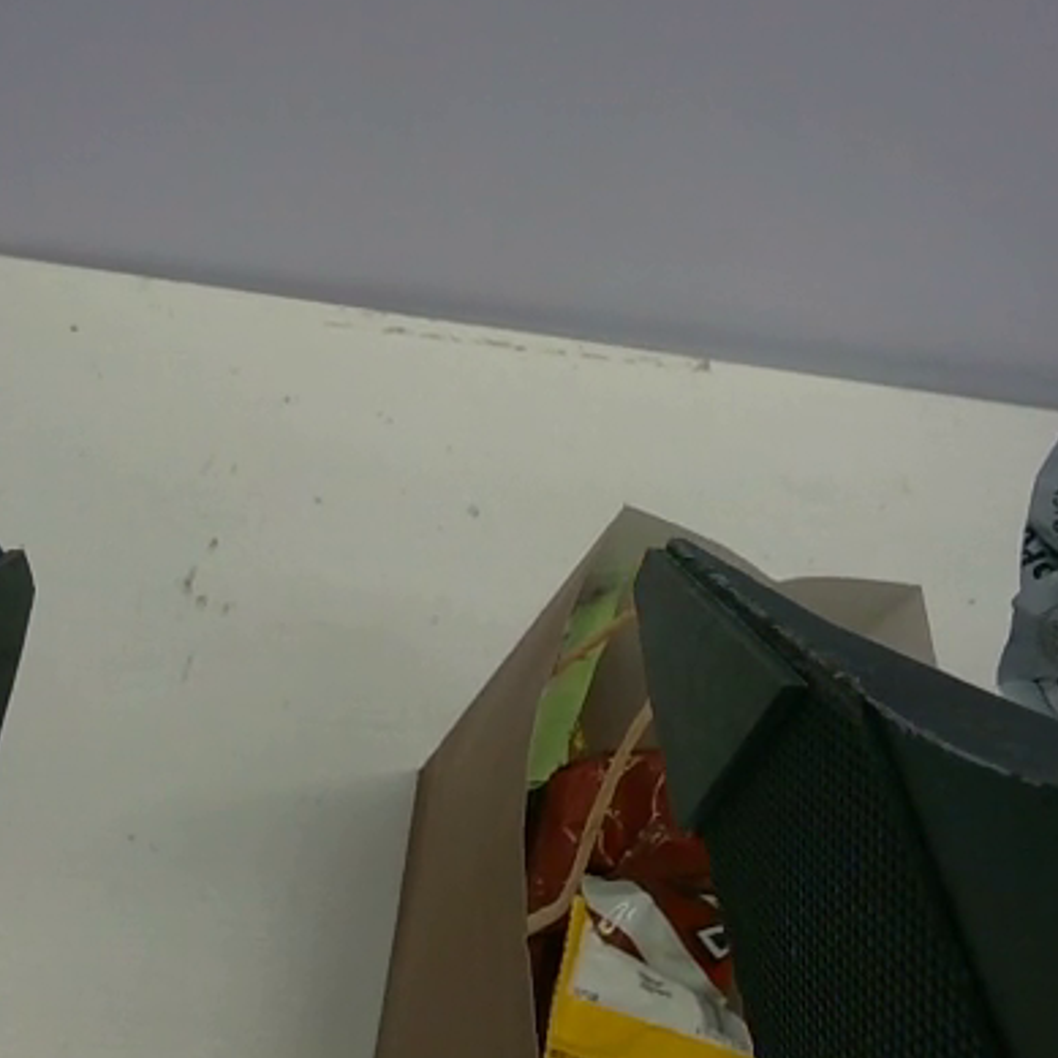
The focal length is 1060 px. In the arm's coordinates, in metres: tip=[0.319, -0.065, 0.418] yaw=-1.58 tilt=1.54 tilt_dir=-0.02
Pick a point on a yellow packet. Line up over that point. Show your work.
Yellow packet: at (648, 1021)
Where the gripper would land: below the picture
Offset right in the picture ≈ 0.135 m
Offset up in the picture ≈ -0.005 m (as if seen from straight overhead; perspective puts the point's pixel above the landing spot)
Picture right, in the arm's axes = (cos(yaw), sin(yaw)) = (cos(-1.58), sin(-1.58)) = (-0.009, -1.000)
Picture up, in the arm's axes = (-sin(yaw), cos(yaw)) = (1.000, -0.009)
Move = offset right · picture right + offset up · picture up = 0.135 · (-0.009, -1.000) + (-0.005) · (1.000, -0.009) = (-0.006, -0.135) m
Target = tip + move = (0.319, -0.065) + (-0.006, -0.135) = (0.313, -0.200) m
Length of the move = √((-0.006)² + (-0.135)²) = 0.135 m
Lined up before moving (within 0.02 m)? 0.135 ≥ 0.02, so no
